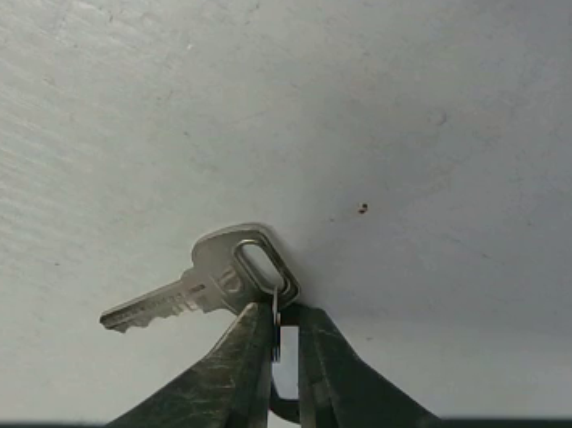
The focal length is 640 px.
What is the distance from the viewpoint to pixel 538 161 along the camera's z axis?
12.7 cm

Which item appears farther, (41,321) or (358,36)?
(41,321)

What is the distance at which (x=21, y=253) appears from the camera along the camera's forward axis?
15.0 centimetres

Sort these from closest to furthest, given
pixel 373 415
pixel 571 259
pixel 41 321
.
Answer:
pixel 373 415 < pixel 571 259 < pixel 41 321

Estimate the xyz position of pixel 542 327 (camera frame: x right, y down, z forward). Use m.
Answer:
(0.064, 0.028, 0.156)

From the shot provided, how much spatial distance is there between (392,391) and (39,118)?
0.282ft

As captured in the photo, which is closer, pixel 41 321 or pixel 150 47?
pixel 150 47

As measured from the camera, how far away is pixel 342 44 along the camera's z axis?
114mm

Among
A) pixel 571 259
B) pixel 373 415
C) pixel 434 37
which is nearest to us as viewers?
pixel 373 415

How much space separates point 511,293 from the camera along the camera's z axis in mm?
150

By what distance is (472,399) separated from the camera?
17.5cm

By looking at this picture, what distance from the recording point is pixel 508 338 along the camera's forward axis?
159 millimetres

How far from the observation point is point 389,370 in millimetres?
169

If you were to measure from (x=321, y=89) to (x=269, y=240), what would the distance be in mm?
39

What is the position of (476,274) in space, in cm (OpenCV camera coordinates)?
(4.4, 1.4, 14.6)

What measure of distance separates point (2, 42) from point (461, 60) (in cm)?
8.4

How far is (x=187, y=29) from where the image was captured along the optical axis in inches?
4.48

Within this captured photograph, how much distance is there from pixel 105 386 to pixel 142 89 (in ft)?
0.320

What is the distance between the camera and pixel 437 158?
5.02 inches

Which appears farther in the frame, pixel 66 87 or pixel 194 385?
pixel 66 87

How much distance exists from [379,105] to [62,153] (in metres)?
0.065

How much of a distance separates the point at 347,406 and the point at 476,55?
6.7 centimetres

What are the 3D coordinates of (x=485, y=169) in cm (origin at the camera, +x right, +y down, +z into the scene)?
(4.1, -0.9, 12.8)
